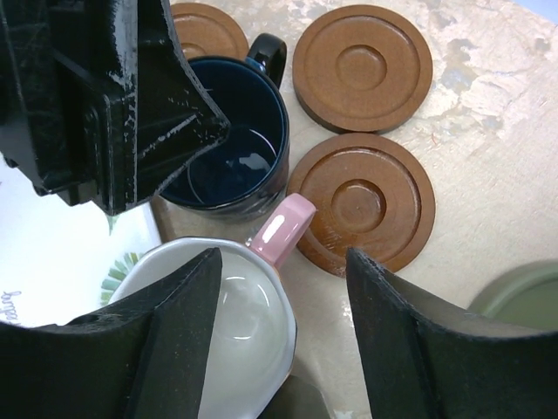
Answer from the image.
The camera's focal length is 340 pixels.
> Suppose the lens faces north horizontally: is the leaf-patterned white tray @ [66, 257] more to the west or east of the image centre? Return JSON.
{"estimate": "west"}
> If something struck the brown saucer @ [363, 60] on its right as seen in the photo, would the brown saucer @ [363, 60] move toward the edge or the middle of the frame? Return JSON.
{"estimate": "the middle"}
